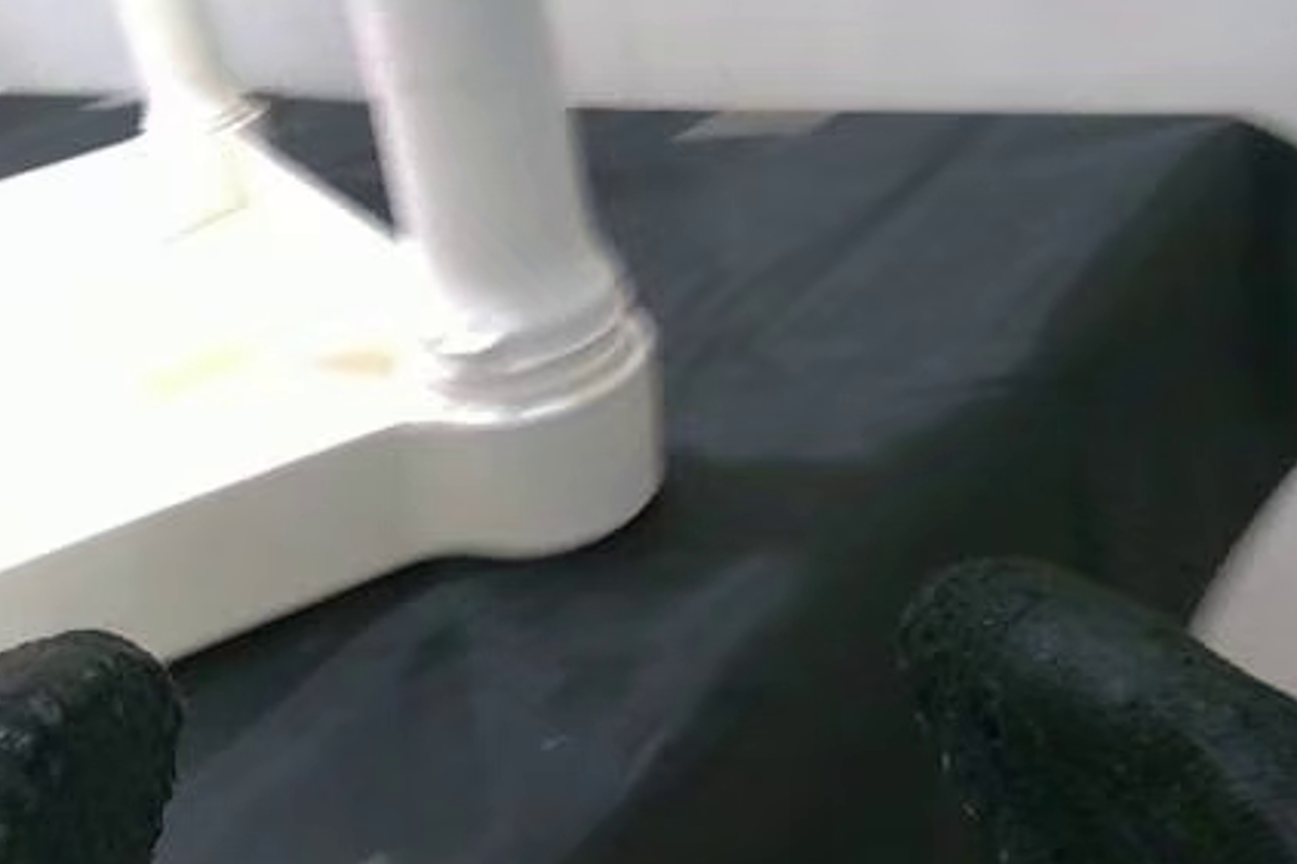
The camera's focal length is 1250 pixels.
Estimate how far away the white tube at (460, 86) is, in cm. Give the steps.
Physical size: about 3.5 cm
Edge pixels: (377, 106), (553, 64)
Size in pixels = sqrt((553 - 377)^2 + (106 - 64)^2) = 181 px
Distance = focal length * physical size / size in pixels = 1250 * 3.5 / 181 = 24.2 cm
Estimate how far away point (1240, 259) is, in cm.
40.5
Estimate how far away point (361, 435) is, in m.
0.276
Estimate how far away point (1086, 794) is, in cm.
7.8
